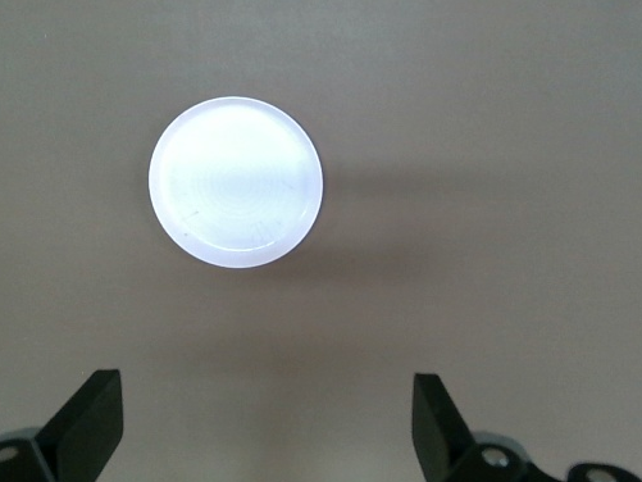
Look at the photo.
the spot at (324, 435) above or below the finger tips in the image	Below.
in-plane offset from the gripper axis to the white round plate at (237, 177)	Left: 6 cm and up: 5 cm.
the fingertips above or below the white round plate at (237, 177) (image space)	Below.
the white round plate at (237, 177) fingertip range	39 cm.
